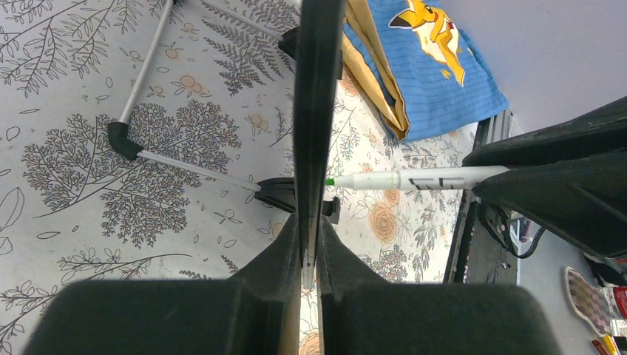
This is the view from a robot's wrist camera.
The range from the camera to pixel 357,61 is 14.3 in.
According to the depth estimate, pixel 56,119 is 7.0 in from the camera.
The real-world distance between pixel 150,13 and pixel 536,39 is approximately 28.1 in.
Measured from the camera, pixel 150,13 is 9.3 in away.
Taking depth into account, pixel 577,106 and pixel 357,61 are 23.9 in apart.
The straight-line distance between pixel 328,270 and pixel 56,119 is 7.4 in.
